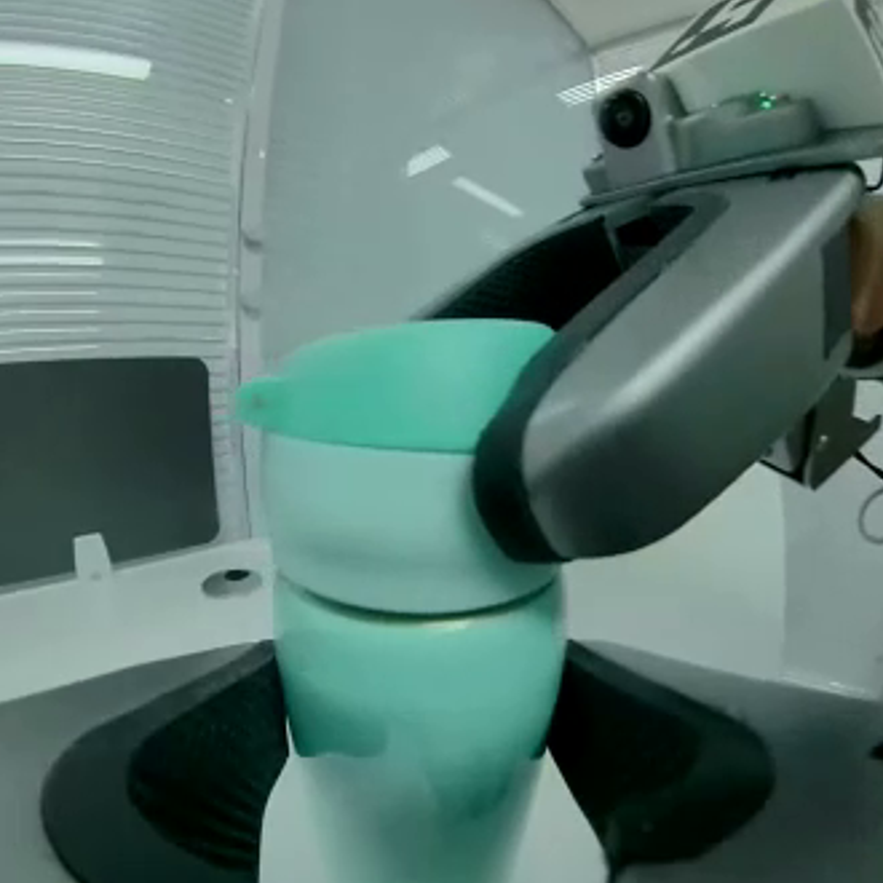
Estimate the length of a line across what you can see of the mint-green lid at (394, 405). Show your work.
True span ≈ 1.6 cm
Edges: (394, 327), (394, 448)
Span in the image = 448 − 327 = 121 px
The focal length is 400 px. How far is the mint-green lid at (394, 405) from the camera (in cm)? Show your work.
Distance from the camera = focal length × true span ÷ span in the image = 400 × 1.6 ÷ 121 = 5.3 cm
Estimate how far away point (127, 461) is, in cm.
40.7
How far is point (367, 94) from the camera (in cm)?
58.7
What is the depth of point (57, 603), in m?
0.33
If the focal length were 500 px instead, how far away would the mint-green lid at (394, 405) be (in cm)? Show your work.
Distance from the camera = focal length × true span ÷ span in the image = 500 × 1.6 ÷ 121 = 6.6 cm
